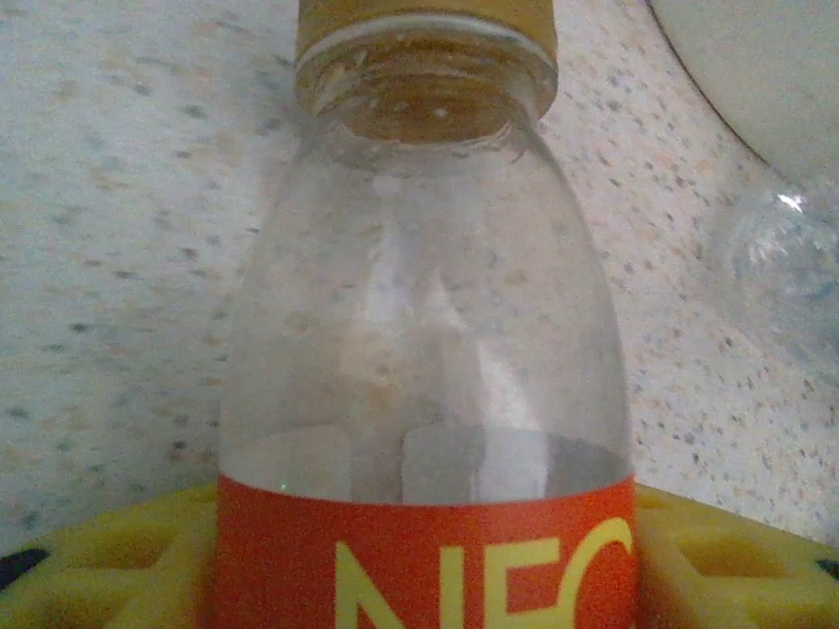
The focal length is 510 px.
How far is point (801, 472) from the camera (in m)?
0.156
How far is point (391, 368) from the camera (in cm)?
6.0
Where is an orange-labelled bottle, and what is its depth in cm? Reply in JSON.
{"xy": [420, 393], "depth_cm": 5.9}
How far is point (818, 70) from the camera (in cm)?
12.2
